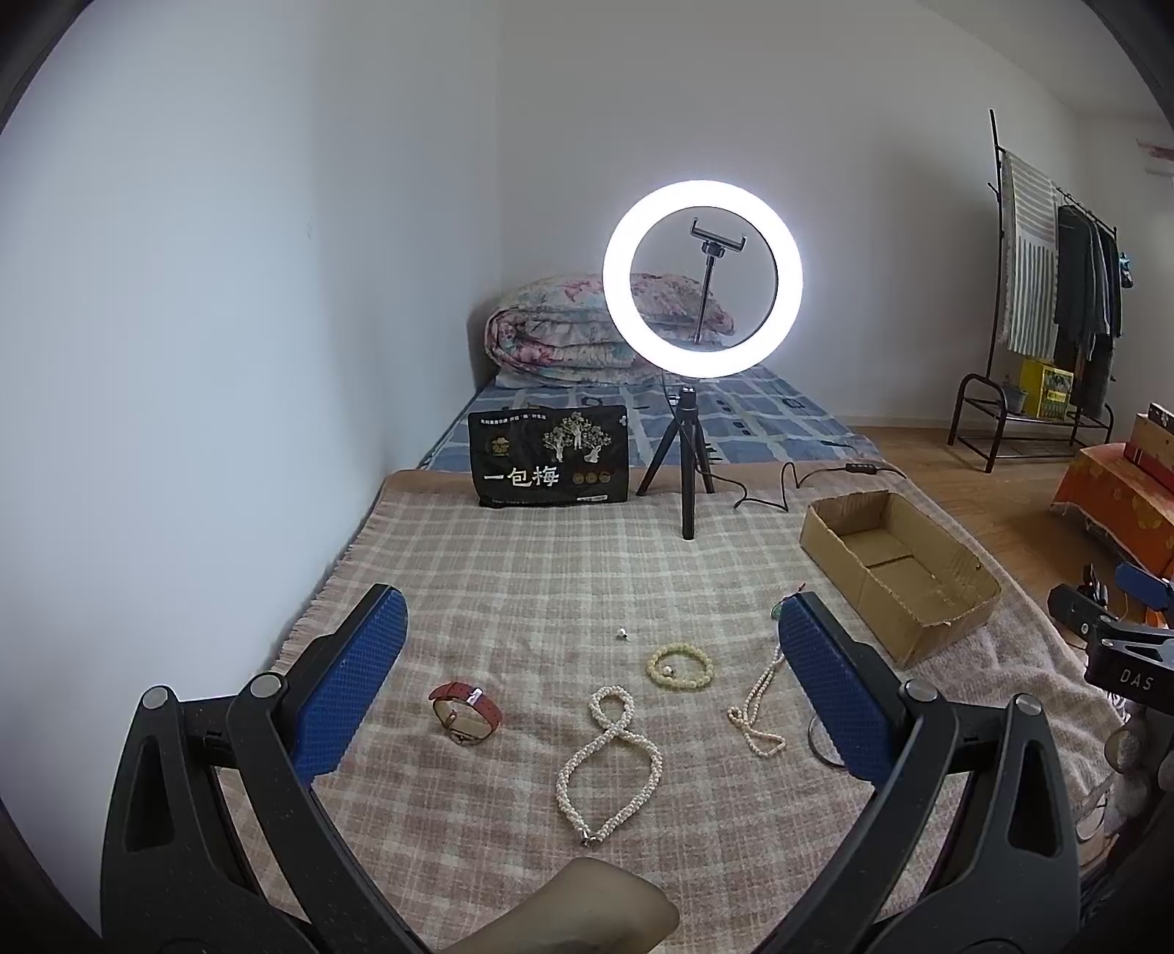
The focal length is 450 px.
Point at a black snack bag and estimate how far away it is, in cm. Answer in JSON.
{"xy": [549, 456], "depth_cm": 65.7}
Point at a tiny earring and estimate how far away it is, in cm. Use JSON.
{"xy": [622, 635], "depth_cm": 43.4}
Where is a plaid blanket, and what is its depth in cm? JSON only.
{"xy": [513, 557], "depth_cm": 56.0}
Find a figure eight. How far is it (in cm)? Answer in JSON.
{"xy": [608, 756], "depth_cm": 30.9}
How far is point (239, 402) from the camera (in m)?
0.360
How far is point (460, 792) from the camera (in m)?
0.272
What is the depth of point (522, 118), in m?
1.351
